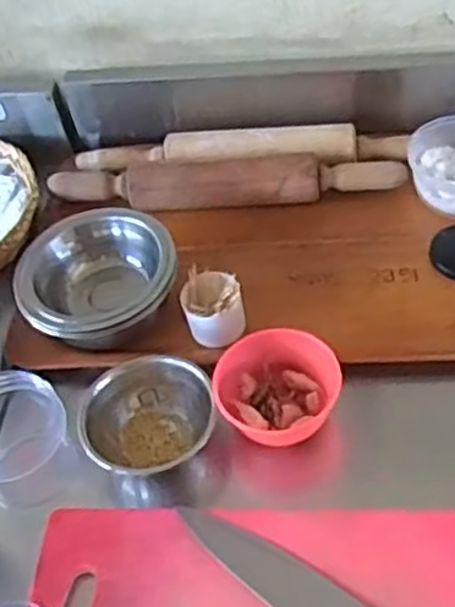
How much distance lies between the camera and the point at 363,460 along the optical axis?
139.5cm

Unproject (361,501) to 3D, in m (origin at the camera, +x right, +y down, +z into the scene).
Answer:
(0.238, 0.351, 1.392)

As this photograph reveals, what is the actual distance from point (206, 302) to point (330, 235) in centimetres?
17.8

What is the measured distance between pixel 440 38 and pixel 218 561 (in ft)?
1.893

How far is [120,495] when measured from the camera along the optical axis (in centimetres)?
70.1

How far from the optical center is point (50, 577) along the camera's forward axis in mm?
609

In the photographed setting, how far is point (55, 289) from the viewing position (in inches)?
29.21

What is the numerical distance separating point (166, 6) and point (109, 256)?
28.9 centimetres

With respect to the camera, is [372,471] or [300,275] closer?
[300,275]

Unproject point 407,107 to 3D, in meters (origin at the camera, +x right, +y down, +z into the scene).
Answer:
(0.203, -0.220, 0.888)

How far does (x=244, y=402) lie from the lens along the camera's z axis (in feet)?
2.268

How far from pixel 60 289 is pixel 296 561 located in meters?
0.331

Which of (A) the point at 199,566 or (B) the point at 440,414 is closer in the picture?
(A) the point at 199,566

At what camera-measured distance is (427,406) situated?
1354 mm

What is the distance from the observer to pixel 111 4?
0.860 m

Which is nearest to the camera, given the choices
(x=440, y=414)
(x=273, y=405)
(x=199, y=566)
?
(x=199, y=566)

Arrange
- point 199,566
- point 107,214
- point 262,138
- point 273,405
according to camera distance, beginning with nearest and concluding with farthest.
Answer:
point 199,566 < point 273,405 < point 107,214 < point 262,138

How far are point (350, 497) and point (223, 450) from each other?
768mm

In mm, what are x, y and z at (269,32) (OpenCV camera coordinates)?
(46, -290, 859)

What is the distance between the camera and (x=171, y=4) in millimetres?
850

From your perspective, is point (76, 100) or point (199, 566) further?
point (76, 100)

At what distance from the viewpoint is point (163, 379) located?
0.671 meters

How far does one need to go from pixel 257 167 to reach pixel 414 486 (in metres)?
0.777
